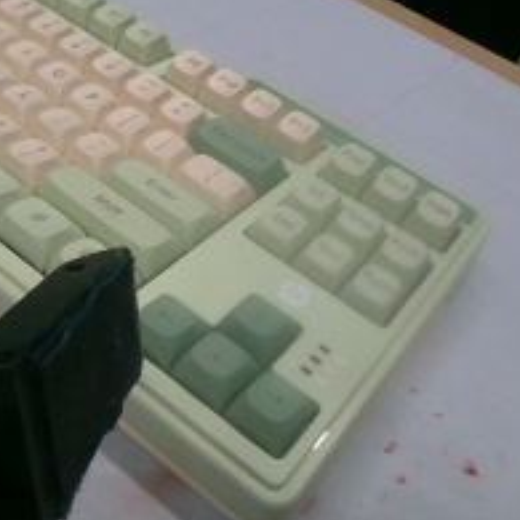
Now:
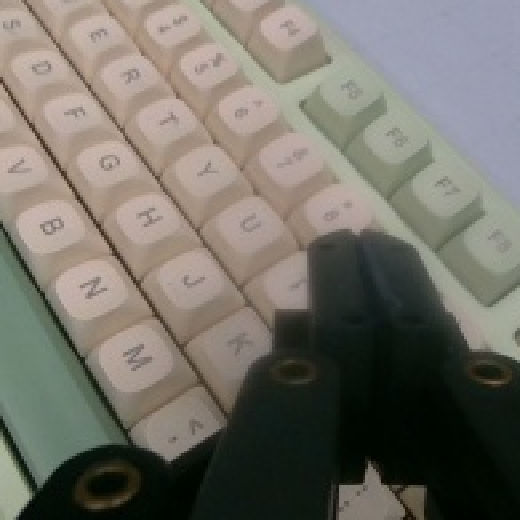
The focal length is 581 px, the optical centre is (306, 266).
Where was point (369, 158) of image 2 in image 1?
[70, 8]
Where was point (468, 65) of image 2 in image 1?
[158, 10]
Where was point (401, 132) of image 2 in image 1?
out of view
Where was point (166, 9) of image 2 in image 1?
out of view
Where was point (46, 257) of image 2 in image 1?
out of view
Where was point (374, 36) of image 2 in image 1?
out of view
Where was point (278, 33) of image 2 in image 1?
out of view
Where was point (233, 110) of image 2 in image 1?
out of view
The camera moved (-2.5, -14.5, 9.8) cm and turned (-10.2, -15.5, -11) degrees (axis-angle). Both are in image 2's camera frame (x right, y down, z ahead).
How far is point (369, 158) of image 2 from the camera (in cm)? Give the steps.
In image 1: (70, 8)
Lens distortion: small
Corrected for the turn = (70, 8) rotated by (10.2, 15.5, 11) degrees = (288, -135)
Parallax in y = -135 - 158 = -293 px
Pixels from centre = -135 - 266 = -401 px
Depth = (focal length × move down - pixels from centre × move ahead) / parallax = (581 × (-14.5) - (-401) × 9.8) / (-293) = (-8424.5 - (-3929.8)) / (-293) = -4494.7 / (-293) = 15.3 cm
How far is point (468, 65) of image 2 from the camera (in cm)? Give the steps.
In image 1: (158, 10)
Lens distortion: small
Corrected for the turn = (158, 10) rotated by (10.2, 15.5, 11) degrees = (377, -129)
Parallax in y = -129 - 65 = -194 px
Pixels from centre = -129 - 266 = -395 px
Depth = (focal length × move down - pixels from centre × move ahead) / parallax = (581 × (-14.5) - (-395) × 9.8) / (-194) = (-8424.5 - (-3871)) / (-194) = -4553.5 / (-194) = 23.5 cm
